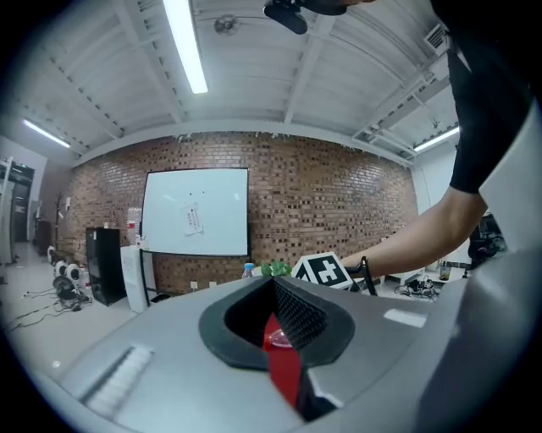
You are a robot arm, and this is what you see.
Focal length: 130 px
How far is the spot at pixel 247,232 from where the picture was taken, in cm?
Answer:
121.7 cm.
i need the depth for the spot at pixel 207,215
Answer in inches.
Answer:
46.2 in.
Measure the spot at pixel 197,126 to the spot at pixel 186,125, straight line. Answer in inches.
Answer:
7.8 in.
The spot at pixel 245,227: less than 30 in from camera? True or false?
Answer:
False.
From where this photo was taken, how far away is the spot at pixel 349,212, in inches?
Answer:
69.2 in.
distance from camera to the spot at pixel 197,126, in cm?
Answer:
155.0 cm.
